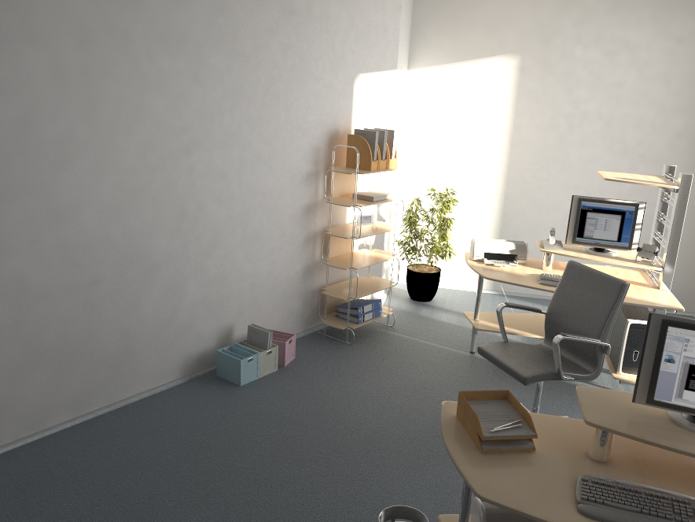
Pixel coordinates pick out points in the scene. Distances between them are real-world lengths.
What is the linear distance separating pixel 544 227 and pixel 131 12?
447cm

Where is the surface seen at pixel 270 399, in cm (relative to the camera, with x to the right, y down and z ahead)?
(-52, 92, 461)

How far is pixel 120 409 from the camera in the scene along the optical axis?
14.3 feet

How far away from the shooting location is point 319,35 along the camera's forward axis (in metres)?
5.18

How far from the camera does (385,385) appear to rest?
492 centimetres

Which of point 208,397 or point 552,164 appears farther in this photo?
point 552,164

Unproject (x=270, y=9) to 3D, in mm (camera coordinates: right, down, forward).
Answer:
(-524, -1698, 4740)

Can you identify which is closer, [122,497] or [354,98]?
[122,497]

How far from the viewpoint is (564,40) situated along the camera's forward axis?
646 cm

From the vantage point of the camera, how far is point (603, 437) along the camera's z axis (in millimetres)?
2664

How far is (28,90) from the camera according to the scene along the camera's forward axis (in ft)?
11.7

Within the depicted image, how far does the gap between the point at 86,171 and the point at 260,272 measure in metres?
1.64

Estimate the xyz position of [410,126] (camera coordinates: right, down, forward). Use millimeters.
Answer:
(624, -1326, 6925)

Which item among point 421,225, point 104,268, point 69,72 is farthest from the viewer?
point 421,225

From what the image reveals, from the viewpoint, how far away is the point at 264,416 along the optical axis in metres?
4.39

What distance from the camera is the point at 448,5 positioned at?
6580 mm

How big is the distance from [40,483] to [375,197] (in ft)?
10.3

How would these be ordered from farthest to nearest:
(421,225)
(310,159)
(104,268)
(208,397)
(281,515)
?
1. (421,225)
2. (310,159)
3. (208,397)
4. (104,268)
5. (281,515)

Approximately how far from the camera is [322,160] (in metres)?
5.51

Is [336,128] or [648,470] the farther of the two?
[336,128]

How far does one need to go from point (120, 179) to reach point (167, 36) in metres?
0.89

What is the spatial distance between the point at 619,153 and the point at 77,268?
196 inches

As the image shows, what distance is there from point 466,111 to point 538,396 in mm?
3383
